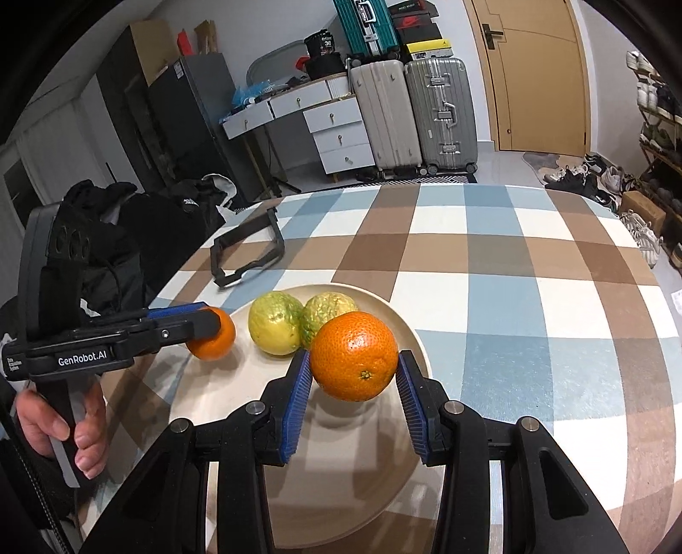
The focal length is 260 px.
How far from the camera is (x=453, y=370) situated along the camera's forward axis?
162mm

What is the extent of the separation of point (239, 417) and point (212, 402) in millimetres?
146

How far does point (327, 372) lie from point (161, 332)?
104 millimetres

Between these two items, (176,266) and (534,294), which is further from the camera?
(176,266)

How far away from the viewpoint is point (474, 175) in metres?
1.358

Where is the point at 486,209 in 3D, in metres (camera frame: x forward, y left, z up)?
(0.282, -0.164, 0.106)

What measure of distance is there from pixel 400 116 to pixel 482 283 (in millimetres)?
1453

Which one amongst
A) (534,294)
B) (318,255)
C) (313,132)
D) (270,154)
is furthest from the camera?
(270,154)

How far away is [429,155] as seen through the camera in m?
1.370

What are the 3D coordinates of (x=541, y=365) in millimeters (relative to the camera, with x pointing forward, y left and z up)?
(141, -129, -48)

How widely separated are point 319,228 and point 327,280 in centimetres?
11.5

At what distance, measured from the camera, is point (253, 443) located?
63 millimetres

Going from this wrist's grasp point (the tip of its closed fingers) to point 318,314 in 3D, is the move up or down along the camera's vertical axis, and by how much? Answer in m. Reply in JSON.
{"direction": "up", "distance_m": 0.024}

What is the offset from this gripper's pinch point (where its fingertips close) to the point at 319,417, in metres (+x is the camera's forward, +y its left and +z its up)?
(0.030, 0.024, -0.045)

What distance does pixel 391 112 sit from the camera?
4.017 feet

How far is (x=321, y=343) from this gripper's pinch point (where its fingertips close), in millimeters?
25

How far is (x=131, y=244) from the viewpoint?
506 mm

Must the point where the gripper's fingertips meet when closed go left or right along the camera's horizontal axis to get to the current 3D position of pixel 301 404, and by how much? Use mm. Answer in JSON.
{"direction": "left", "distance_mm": 21}

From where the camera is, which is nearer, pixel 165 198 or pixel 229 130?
pixel 165 198

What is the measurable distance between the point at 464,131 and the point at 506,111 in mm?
702

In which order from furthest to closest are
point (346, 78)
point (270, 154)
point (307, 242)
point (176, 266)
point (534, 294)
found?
point (270, 154), point (346, 78), point (176, 266), point (307, 242), point (534, 294)

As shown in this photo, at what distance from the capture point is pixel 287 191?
1.862 metres

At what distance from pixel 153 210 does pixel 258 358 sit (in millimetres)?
704

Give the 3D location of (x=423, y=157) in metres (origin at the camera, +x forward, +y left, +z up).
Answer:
(1.409, -0.432, 0.849)

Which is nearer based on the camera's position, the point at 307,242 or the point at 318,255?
the point at 318,255

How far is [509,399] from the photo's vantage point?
0.135m

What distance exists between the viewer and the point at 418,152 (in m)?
1.376
